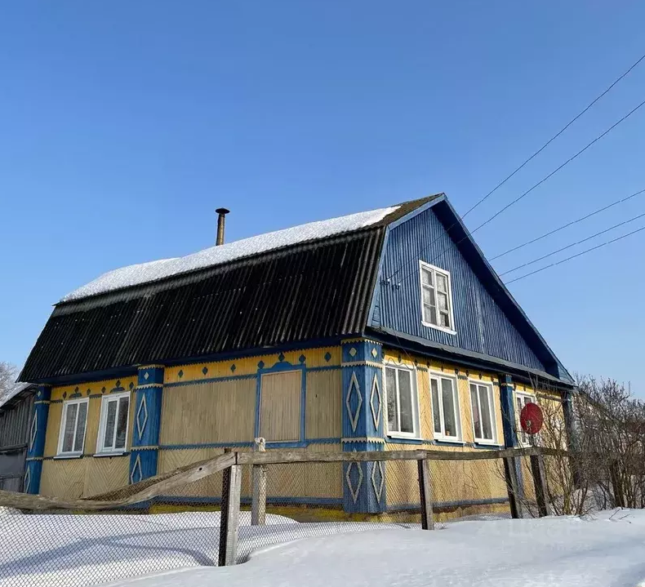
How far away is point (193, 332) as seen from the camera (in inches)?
575

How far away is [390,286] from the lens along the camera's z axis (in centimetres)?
1344

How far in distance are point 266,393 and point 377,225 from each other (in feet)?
14.3

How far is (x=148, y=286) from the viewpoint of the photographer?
56.4 feet

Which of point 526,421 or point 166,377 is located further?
point 166,377

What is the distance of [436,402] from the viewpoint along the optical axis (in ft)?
46.5

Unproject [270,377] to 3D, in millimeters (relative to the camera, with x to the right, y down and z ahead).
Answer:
(-1130, 1833, 13343)

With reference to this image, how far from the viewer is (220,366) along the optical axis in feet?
46.5

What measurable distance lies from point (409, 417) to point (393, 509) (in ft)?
6.97

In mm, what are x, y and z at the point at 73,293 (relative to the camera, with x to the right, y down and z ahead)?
(-7984, 1, 19614)

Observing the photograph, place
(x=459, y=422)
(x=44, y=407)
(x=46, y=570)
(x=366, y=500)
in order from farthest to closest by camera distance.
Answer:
(x=44, y=407)
(x=459, y=422)
(x=366, y=500)
(x=46, y=570)

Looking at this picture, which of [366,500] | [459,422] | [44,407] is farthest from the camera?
[44,407]

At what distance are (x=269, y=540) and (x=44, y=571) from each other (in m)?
2.37

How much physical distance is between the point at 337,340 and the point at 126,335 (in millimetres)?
6618

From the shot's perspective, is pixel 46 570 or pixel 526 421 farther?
pixel 526 421

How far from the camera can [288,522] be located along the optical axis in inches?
371

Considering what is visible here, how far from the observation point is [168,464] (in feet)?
47.2

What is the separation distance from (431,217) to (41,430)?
12650mm

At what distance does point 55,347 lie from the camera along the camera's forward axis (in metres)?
17.9

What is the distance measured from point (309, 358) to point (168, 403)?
425cm

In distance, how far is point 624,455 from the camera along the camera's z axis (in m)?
11.4

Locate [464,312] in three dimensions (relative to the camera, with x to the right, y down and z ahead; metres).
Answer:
(3.70, 0.49, 16.06)
